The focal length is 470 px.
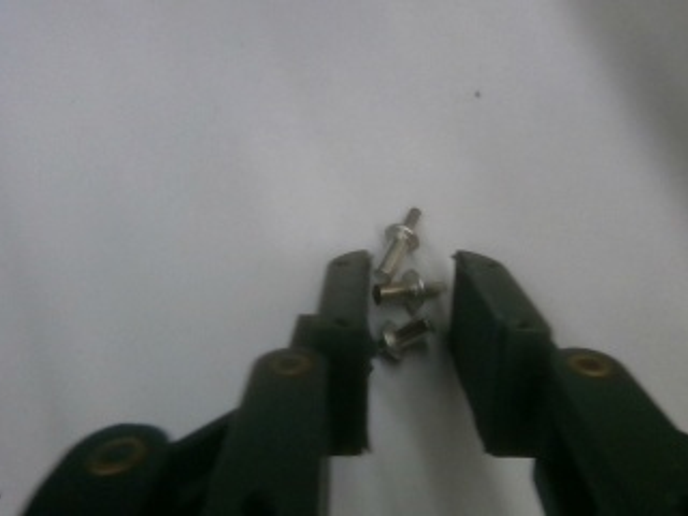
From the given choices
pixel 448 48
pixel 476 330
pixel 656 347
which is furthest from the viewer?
pixel 448 48

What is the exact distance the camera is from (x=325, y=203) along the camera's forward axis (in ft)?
0.389

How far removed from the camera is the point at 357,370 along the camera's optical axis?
0.233 feet

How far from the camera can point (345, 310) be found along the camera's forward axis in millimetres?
76

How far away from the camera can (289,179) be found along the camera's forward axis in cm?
12.1

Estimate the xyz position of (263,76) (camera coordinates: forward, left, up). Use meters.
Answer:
(0.127, 0.022, 0.049)

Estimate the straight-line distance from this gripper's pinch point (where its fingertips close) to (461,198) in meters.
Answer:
0.026

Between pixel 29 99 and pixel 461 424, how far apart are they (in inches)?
5.53

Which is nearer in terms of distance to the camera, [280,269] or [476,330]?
[476,330]

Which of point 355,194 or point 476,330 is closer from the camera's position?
point 476,330

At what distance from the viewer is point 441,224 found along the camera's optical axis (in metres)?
0.115

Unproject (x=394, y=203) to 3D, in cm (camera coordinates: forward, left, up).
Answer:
(11.7, -1.3, 1.4)

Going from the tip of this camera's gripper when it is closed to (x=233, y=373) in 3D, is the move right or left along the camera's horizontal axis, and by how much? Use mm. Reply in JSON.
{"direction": "left", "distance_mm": 41}

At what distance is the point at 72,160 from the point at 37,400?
61mm

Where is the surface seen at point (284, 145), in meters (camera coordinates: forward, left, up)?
(0.123, 0.015, 0.029)

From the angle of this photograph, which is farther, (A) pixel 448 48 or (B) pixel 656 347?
(A) pixel 448 48

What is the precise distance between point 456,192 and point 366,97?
3.5cm

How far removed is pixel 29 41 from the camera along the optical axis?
0.442 feet

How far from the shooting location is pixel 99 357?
11.4 centimetres

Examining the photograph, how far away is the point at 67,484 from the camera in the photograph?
0.169ft

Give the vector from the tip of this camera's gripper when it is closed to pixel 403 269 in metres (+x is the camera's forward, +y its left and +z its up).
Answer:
(0.002, 0.000, 0.004)

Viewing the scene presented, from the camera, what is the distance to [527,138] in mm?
118

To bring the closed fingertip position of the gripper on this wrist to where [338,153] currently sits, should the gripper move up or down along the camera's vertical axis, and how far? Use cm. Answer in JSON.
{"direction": "up", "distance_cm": 3.3}

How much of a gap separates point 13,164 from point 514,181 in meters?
0.130

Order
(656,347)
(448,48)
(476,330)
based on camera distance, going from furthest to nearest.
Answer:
(448,48) > (656,347) > (476,330)

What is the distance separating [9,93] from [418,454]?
0.142 m

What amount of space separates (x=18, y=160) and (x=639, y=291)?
161mm
